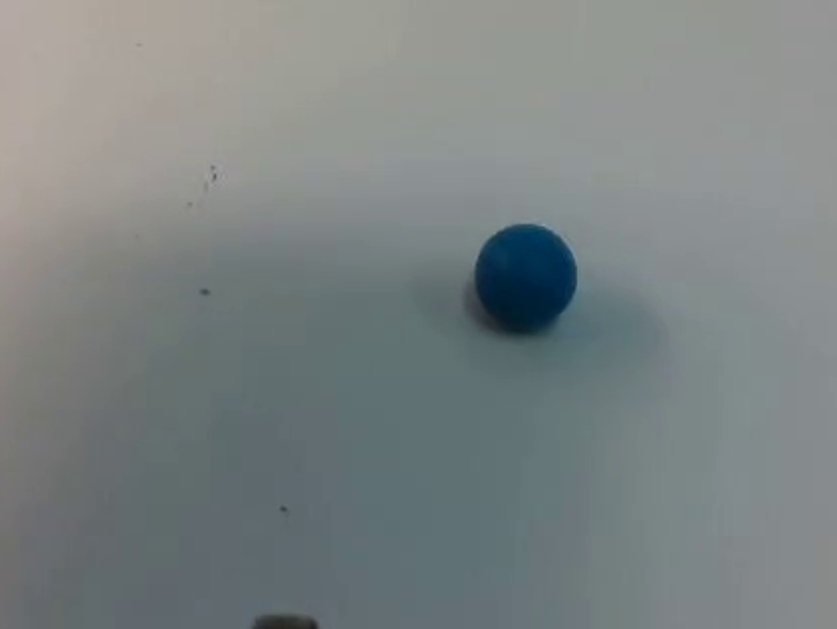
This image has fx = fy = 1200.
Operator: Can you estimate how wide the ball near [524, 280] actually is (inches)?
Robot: 1.7 inches
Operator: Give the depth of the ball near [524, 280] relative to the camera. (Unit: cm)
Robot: 48.8 centimeters
